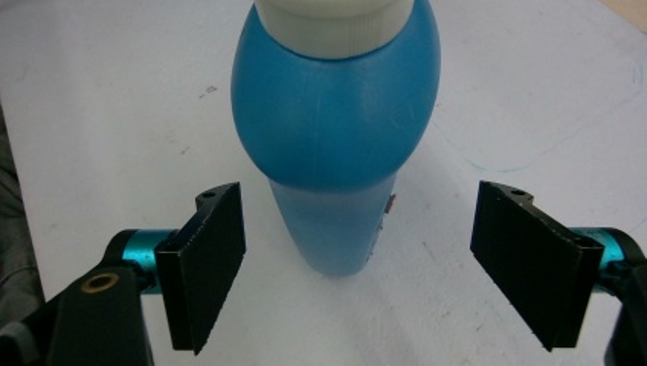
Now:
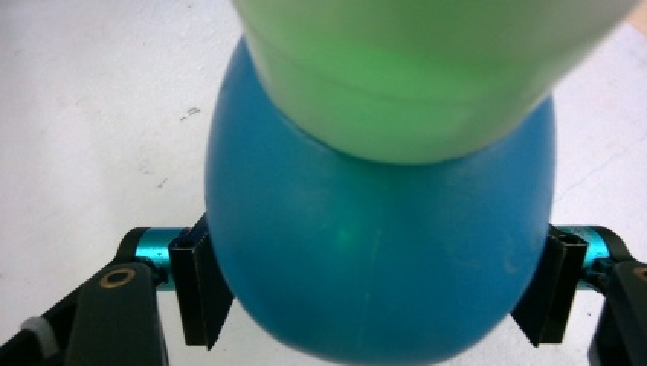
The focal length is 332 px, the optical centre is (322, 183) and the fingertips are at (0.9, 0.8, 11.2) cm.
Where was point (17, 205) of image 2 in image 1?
[65, 168]
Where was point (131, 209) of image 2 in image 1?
[161, 171]
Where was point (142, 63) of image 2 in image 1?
[166, 48]
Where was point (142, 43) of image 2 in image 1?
[165, 31]
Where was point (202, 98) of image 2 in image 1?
[218, 78]
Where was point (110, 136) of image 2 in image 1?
[140, 111]
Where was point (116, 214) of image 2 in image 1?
[148, 175]
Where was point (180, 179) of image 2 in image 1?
[200, 146]
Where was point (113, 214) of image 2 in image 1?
[146, 175]
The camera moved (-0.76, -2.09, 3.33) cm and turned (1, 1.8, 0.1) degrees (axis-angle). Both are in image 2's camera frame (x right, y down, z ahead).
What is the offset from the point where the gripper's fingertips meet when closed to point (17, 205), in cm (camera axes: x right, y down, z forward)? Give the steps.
Same point in image 1: (65, 168)
Lens distortion: small
Without the rotation = (65, 168) rotated by (-1, -1.8, -0.1) degrees = (48, 174)
Disparity in x = 48 - 17 = 31 px
Pixels from centre = 48 - 322 = -274 px
Depth = (focal length * move right - pixels from centre * move ahead) / disparity = (332 * (-0.76) - (-274) * 3.33) / 31 = (-252.32 - (-912.42)) / 31 = 660.1 / 31 = 21.3 cm
Right of the camera = (x - centre x) * depth / focal length = (17 - 322) * 21.3 / 332 = -19.6 cm
Down from the camera = (y - centre y) * depth / focal length = (205 - 183) * 21.3 / 332 = 1.4 cm
From the fingertips = (right, down, depth) - fingertips = (-19.6, 1.4, 21.3) - (0.9, 0.8, 11.2) = (-20.5, 0.6, 10.1) cm
Between the fingers? no
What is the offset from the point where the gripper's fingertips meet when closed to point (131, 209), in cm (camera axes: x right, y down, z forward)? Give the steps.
Same point in image 1: (161, 171)
Lens distortion: small
Without the rotation = (161, 171) rotated by (-1, -1.8, -0.1) degrees = (148, 177)
Disparity in y = 177 - 209 = -32 px
Pixels from centre = 177 - 183 = -6 px
Depth = (focal length * move down - pixels from centre * move ahead) / disparity = (332 * (-2.09) - (-6) * 3.33) / (-32) = (-693.88 - (-19.98)) / (-32) = -673.9 / (-32) = 21.1 cm
Right of the camera = (x - centre x) * depth / focal length = (131 - 322) * 21.1 / 332 = -12.1 cm
Down from the camera = (y - centre y) * depth / focal length = (209 - 183) * 21.1 / 332 = 1.7 cm
From the fingertips = (right, down, depth) - fingertips = (-12.1, 1.7, 21.1) - (0.9, 0.8, 11.2) = (-13.0, 0.9, 9.9) cm
Between the fingers? no
